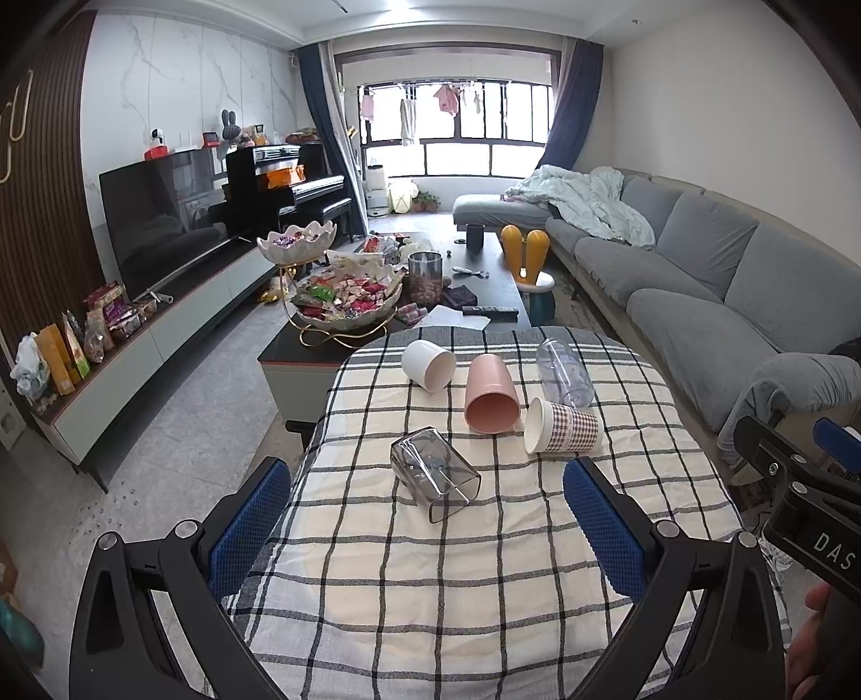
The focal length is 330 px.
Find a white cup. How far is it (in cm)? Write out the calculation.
Pixel: (428, 365)
Edge pixels: (404, 348), (450, 379)
Size in pixels = sqrt((450 - 404)^2 + (379 - 348)^2) = 55 px
True size: about 8.6 cm
Distance from the camera = focal length * true size / size in pixels = 330 * 8.6 / 55 = 51.6 cm
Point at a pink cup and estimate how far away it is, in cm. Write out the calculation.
Pixel: (491, 395)
Edge pixels: (465, 394), (516, 394)
Size in pixels = 516 - 465 = 51 px
True size: about 6.6 cm
Distance from the camera = focal length * true size / size in pixels = 330 * 6.6 / 51 = 42.7 cm
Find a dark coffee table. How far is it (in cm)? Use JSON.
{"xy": [484, 269], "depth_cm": 122.7}
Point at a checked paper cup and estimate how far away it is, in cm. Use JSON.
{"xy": [562, 427], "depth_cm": 37.1}
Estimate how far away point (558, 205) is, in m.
2.073
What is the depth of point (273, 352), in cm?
78.5
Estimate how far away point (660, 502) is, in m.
0.319
